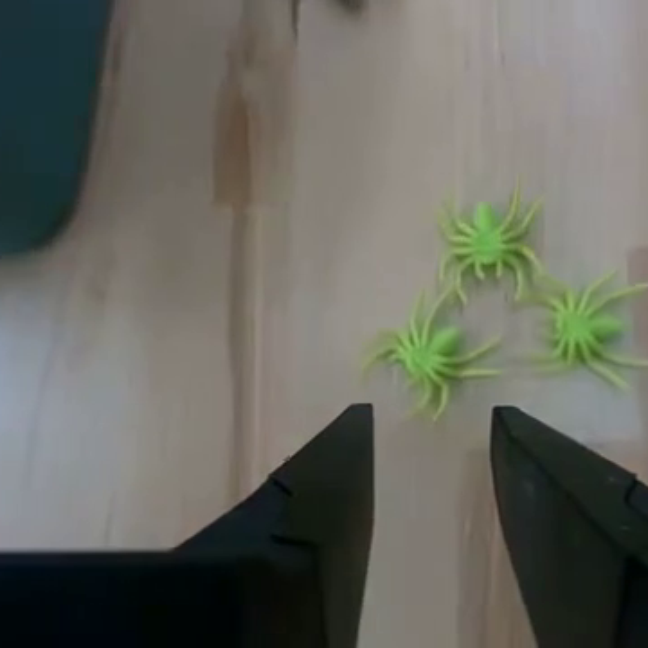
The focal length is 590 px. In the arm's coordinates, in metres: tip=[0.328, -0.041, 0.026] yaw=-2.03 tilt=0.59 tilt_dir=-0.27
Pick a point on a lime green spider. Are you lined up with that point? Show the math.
Lime green spider: pixel (418, 350)
Where the gripper would land: (440, 439)
Gap right in the picture ≈ -0.005 m
Gap up in the picture ≈ 0.021 m
Picture right, in the arm's axes = (cos(yaw), sin(yaw)) = (cos(-2.03), sin(-2.03)) = (-0.443, -0.896)
Picture up, in the arm's axes = (-sin(yaw), cos(yaw)) = (0.896, -0.443)
Move = gap right * picture right + gap up * picture up = -0.005 * (-0.443, -0.896) + 0.021 * (0.896, -0.443) = (0.021, -0.005) m
Goal = tip + move = (0.328, -0.041) + (0.021, -0.005) = (0.349, -0.046) m
Length of the move = sqrt(0.021^2 + (-0.005)^2) = 0.022 m
Lined up (within 0.02 m)? 0.022 >= 0.02, so no
